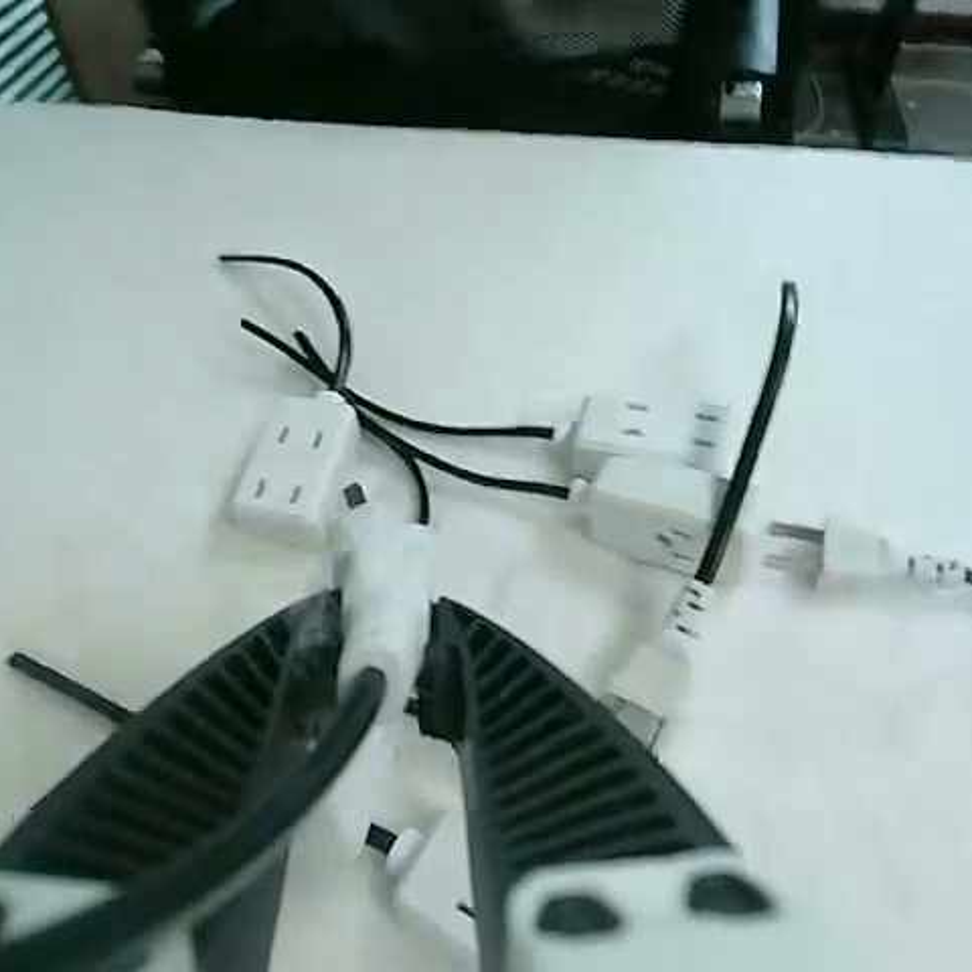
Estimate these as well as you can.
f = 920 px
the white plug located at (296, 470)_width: 3.4 centimetres.
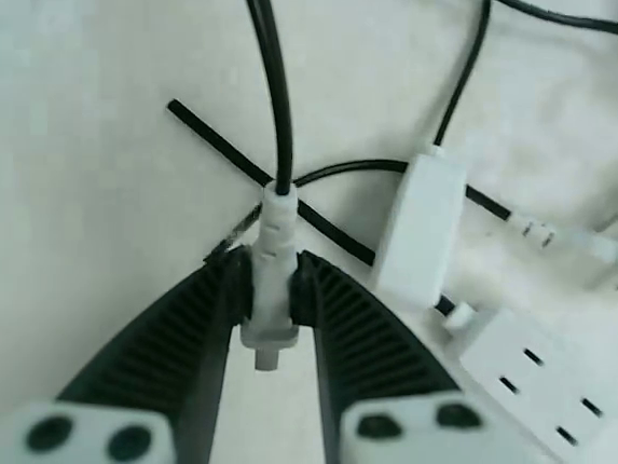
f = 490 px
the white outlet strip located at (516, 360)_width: 2.7 centimetres.
